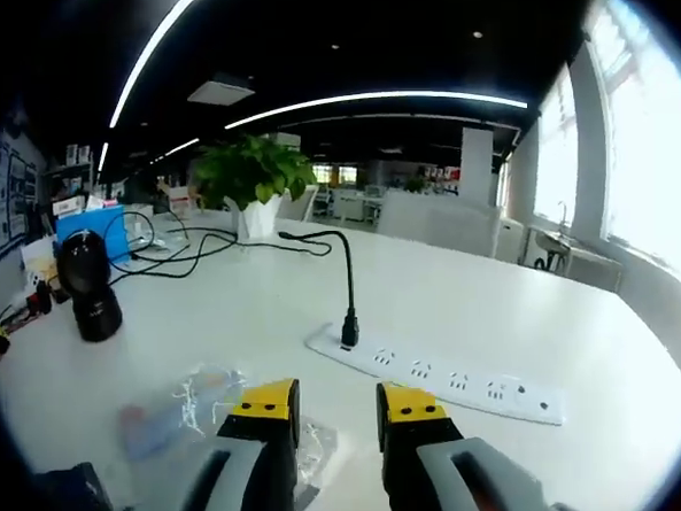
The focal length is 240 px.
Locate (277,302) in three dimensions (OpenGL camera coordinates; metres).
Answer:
(-0.092, -0.068, -0.341)

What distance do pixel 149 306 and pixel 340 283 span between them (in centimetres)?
32.7

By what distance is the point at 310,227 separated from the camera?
0.88m

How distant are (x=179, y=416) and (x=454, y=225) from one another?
85.8cm

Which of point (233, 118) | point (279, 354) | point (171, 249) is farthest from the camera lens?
point (233, 118)

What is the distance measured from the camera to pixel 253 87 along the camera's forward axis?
3.06m

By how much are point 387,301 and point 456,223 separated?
21.70 inches

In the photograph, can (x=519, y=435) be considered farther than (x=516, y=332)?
No

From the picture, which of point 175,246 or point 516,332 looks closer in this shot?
point 516,332

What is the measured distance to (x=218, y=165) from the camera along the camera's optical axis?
555mm

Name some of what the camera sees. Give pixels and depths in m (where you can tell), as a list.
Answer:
- scanner (89,288)
- clear plastic sheet packet (183,403)
- blue box (93,226)
- white table (254,316): 0.301 m
- white power strip (438,374): 0.210 m
- potted plant (248,172): 0.582 m

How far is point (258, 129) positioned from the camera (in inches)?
199.14

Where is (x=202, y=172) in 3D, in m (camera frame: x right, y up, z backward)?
(-0.358, 0.218, -0.534)

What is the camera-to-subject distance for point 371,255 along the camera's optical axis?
23.31 inches

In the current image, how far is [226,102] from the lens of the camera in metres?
3.36

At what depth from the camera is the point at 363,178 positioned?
5.53 m

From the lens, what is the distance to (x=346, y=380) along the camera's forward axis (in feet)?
0.67

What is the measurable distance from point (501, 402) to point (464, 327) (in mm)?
139
